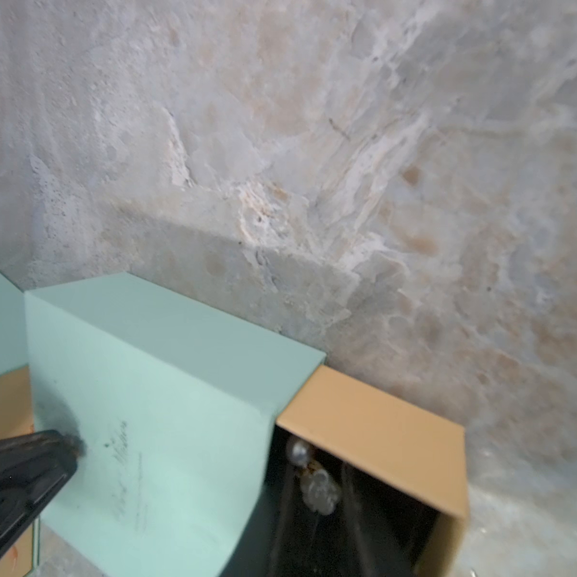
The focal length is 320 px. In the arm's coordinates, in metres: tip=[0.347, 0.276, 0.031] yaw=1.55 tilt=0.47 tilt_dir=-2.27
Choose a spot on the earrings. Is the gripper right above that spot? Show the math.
Earrings: pixel (319, 487)
Going straight down, the gripper lands at: (322, 473)
Offset right in the picture ≈ 0.001 m
Offset up in the picture ≈ 0.001 m
Picture right, in the arm's axes = (cos(yaw), sin(yaw)) = (cos(1.55), sin(1.55)) = (0.021, 1.000)
Picture up, in the arm's axes = (-sin(yaw), cos(yaw)) = (-1.000, 0.021)
Move = offset right × picture right + offset up × picture up = 0.001 × (0.021, 1.000) + 0.001 × (-1.000, 0.021) = (-0.001, 0.001) m
Target = tip + move = (0.347, 0.276) + (-0.001, 0.001) = (0.346, 0.277) m
Length of the move = √((-0.001)² + 0.001²) = 0.001 m
Lined up (within 0.02 m)? 0.001 < 0.02, so yes
